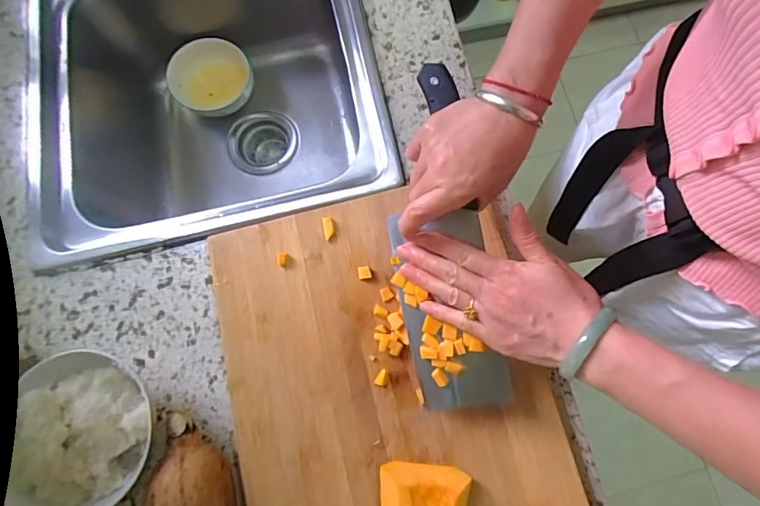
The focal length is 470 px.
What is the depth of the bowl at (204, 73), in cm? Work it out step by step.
Opposite edges: (165, 77), (253, 77)
Real span ≈ 13.8 cm
Span in the image = 253 - 165 = 88 px
Depth = focal length × real span / span in the image = 470 × 13.8 / 88 = 73.7 cm
